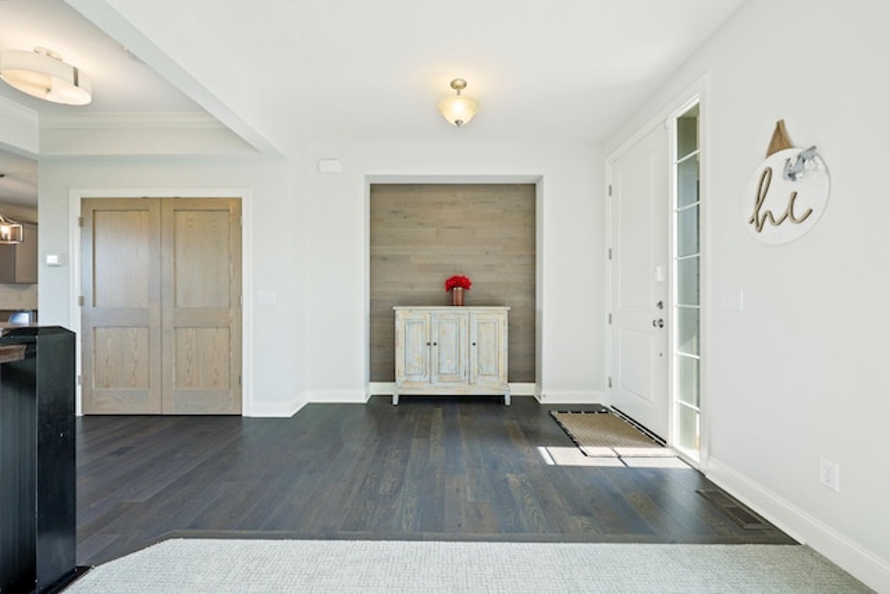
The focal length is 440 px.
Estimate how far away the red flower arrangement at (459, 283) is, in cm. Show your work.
Endpoints: (444, 284), (471, 282)
Physical span ≈ 28.4 cm
Span in pixels = √((471 − 444)² + (284 − 282)²) = 27 px
Depth = focal length × physical span ÷ span in pixels = 440 × 28.4 ÷ 27 = 462.8 cm
